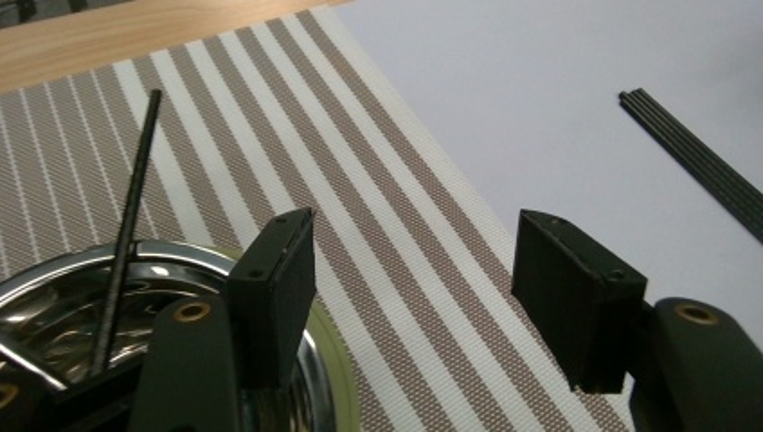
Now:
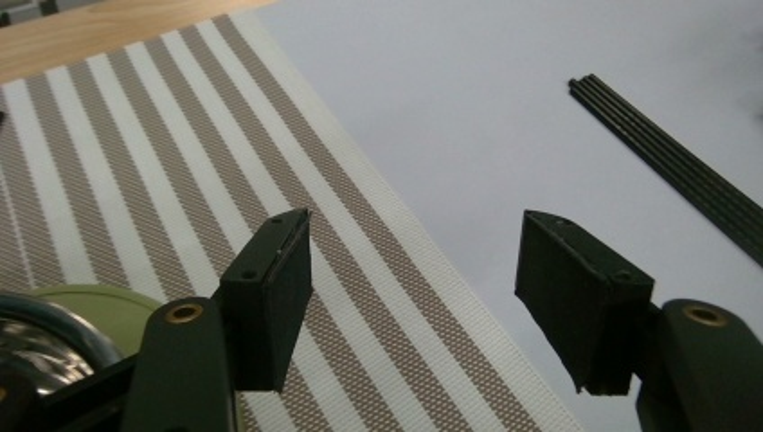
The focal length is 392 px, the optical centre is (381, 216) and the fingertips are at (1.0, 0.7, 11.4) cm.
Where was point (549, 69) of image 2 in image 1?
[602, 82]
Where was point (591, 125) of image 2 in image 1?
[638, 134]
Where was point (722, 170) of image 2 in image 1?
[750, 177]
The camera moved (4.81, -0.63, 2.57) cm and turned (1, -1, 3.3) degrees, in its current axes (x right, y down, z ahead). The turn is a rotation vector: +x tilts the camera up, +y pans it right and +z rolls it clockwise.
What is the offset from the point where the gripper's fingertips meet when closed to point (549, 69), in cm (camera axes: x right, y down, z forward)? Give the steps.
Match in image 1: (602, 82)
Lens distortion: small
With the camera's turn undone = (602, 82) rotated by (-1, 1, -3.3) degrees = (602, 76)
Shift in x = 602 − 549 = 53 px
Pixels from centre = 602 − 381 = 221 px
Depth = (focal length × move right − pixels from centre × move ahead) ÷ shift = (392 × 4.81 − 221 × 2.57) ÷ 53 = (1885.52 − 567.97) ÷ 53 = 1317.55 ÷ 53 = 24.9 cm
Right of the camera = (x − centre x) × depth ÷ focal length = (549 − 381) × 24.9 ÷ 392 = 10.7 cm
Down from the camera = (y − centre y) × depth ÷ focal length = (69 − 216) × 24.9 ÷ 392 = -9.3 cm
Offset = (right, down, depth) − fingertips = (10.7, -9.3, 24.9) − (1.0, 0.7, 11.4) = (9.7, -10.0, 13.5) cm
Is that point where the fingertips would close? no
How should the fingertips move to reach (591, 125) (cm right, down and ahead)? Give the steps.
Match in image 1: (638, 134)
Lens distortion: small
With the camera's turn undone = (638, 134) rotated by (-1, 1, -3.3) degrees = (642, 125)
Shift in x = 642 − 591 = 51 px
Pixels from centre = 642 − 381 = 261 px
Depth = (focal length × move right − pixels from centre × move ahead) ÷ shift = (392 × 4.81 − 261 × 2.57) ÷ 51 = (1885.52 − 670.77) ÷ 51 = 1214.75 ÷ 51 = 23.8 cm
Right of the camera = (x − centre x) × depth ÷ focal length = (591 − 381) × 23.8 ÷ 392 = 12.8 cm
Down from the camera = (y − centre y) × depth ÷ focal length = (125 − 216) × 23.8 ÷ 392 = -5.5 cm
Offset = (right, down, depth) − fingertips = (12.8, -5.5, 23.8) − (1.0, 0.7, 11.4) = (11.8, -6.2, 12.4) cm
Is that point where the fingertips would close? no
